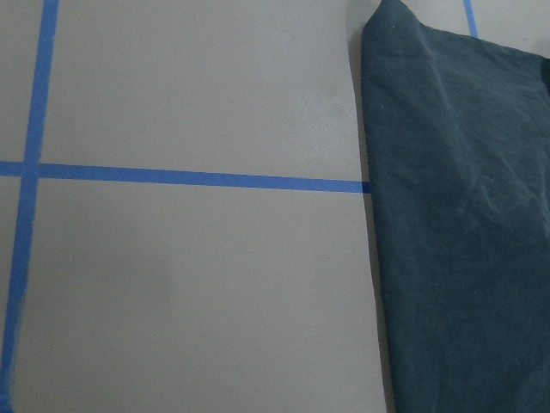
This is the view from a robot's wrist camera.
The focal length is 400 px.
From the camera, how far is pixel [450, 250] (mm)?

330 mm

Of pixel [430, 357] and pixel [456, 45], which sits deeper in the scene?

pixel [456, 45]

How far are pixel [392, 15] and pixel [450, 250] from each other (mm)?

216 mm

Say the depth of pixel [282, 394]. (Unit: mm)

271 mm

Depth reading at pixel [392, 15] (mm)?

361 mm

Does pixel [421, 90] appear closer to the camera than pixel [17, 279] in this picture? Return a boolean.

false

